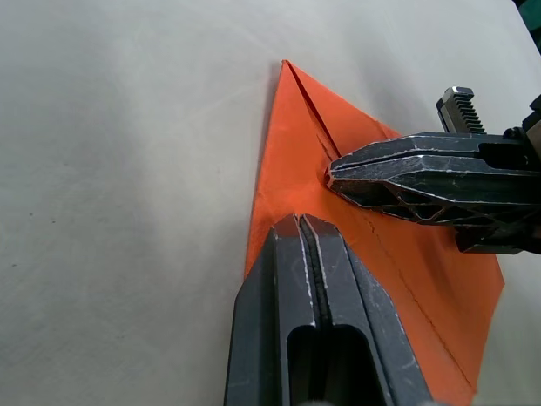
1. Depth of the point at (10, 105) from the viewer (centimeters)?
Approximately 7.4 centimeters.
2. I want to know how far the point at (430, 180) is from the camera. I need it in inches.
4.4 inches from the camera.
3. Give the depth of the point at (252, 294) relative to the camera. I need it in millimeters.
Maybe 67 millimeters.
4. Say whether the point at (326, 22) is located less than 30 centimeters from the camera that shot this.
Yes.
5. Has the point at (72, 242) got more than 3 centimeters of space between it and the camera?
Yes.
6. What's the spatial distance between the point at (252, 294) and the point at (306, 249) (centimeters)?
Looks like 1.7 centimeters.
